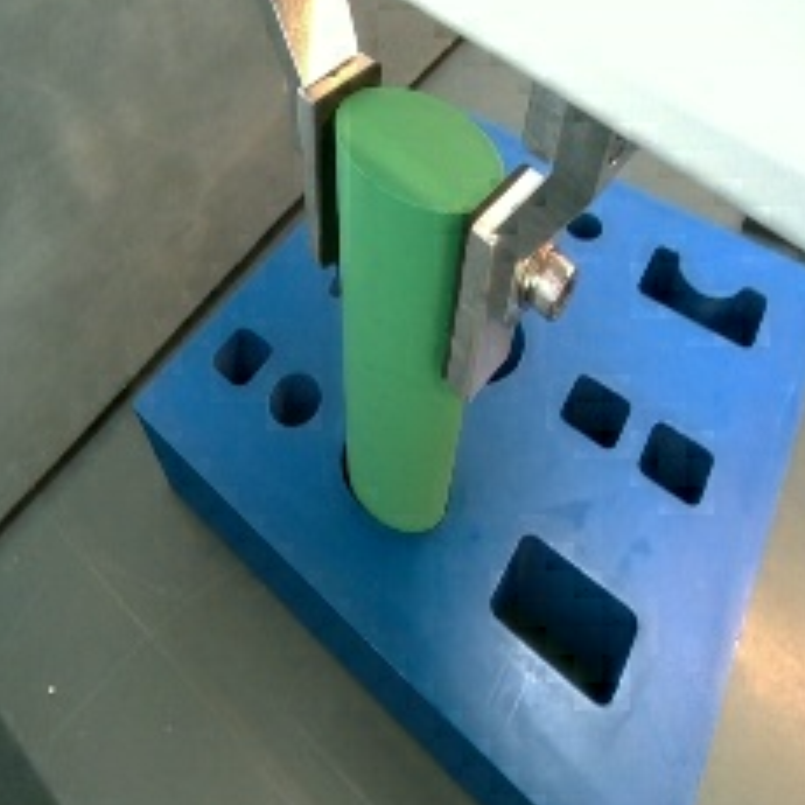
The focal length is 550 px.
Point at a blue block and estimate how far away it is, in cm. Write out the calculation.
Pixel: (561, 642)
Endpoints: (142, 398), (757, 565)
Apparent size = √((757 - 142)² + (565 - 398)²) = 637 px
Physical size ≈ 24.7 cm
Depth = focal length · physical size / apparent size = 550 · 24.7 / 637 = 21.3 cm
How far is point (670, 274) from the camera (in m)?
0.27
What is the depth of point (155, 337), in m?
0.31
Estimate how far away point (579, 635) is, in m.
0.21
